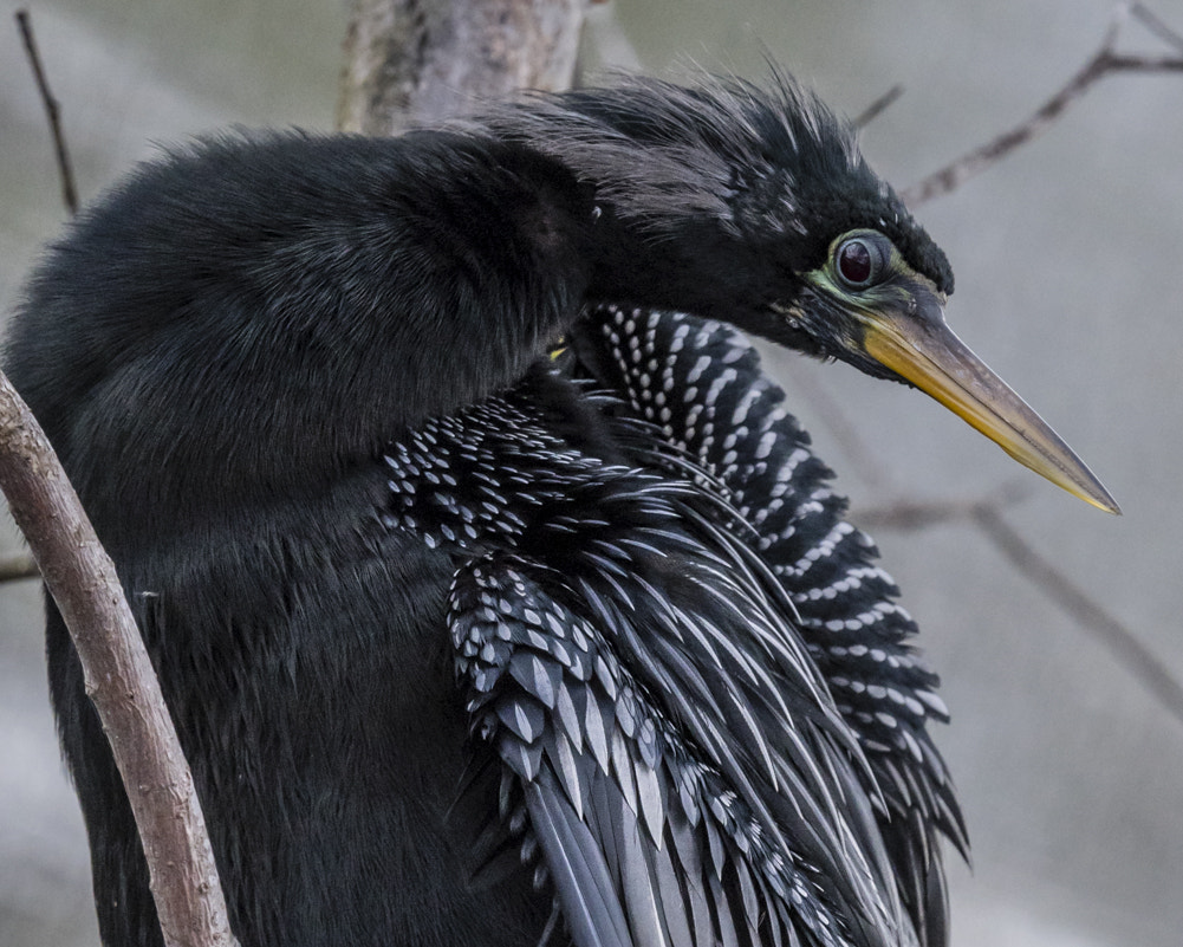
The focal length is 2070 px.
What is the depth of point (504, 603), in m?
0.441
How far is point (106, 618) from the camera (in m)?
0.377
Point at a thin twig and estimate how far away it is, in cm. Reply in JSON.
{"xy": [49, 111], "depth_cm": 54.8}
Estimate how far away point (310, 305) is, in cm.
44.2
